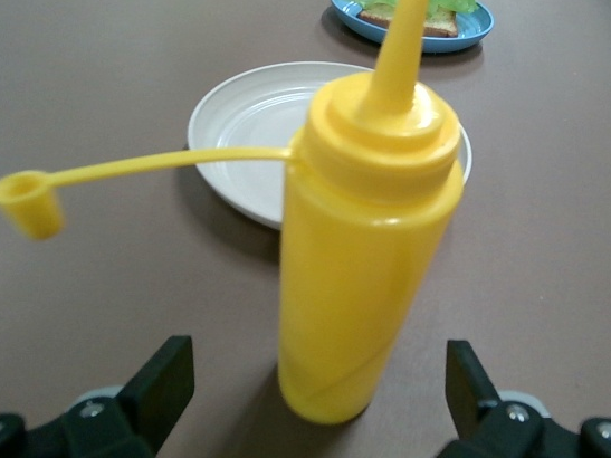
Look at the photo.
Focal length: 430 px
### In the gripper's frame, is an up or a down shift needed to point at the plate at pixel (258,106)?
up

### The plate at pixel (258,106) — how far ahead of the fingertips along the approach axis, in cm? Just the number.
19.7

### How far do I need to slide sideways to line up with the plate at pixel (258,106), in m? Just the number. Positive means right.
-0.062

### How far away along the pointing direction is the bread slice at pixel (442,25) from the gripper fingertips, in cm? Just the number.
35.1

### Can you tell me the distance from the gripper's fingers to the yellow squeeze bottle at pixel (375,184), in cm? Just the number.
9.4

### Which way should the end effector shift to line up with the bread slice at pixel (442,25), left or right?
right

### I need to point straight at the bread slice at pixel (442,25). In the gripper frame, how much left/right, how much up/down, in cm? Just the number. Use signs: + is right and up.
11.7, 21.0

